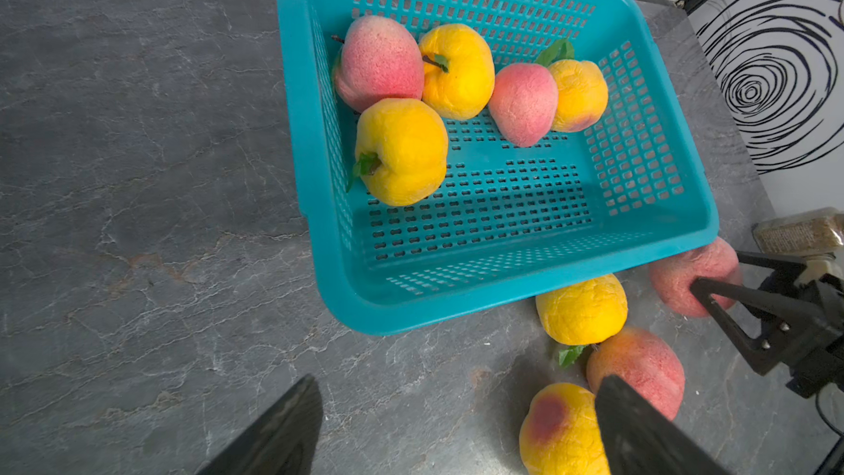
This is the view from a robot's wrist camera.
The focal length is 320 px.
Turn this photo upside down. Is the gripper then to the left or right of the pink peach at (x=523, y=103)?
right
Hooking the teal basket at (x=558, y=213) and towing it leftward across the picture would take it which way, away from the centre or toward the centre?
toward the centre
